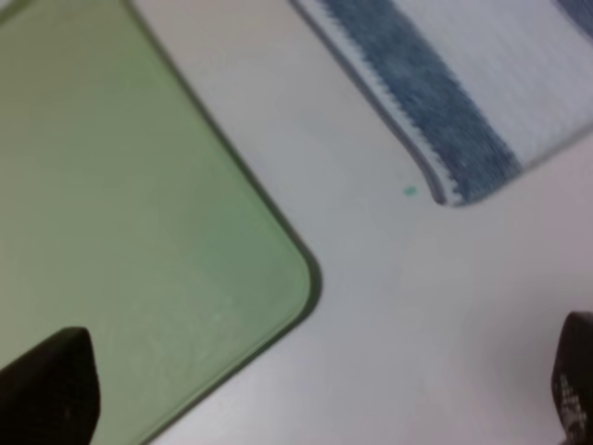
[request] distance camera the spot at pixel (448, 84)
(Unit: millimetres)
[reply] Somewhere near 402 millimetres.
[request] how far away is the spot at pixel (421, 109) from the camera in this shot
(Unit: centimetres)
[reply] Its depth is about 40 centimetres.
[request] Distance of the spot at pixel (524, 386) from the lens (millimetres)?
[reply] 356 millimetres or so.
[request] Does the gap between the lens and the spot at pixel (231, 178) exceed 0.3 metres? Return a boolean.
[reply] True
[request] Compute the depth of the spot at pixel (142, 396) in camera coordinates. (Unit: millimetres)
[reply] 398 millimetres, roughly.
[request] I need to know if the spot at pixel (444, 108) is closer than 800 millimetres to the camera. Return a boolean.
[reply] True
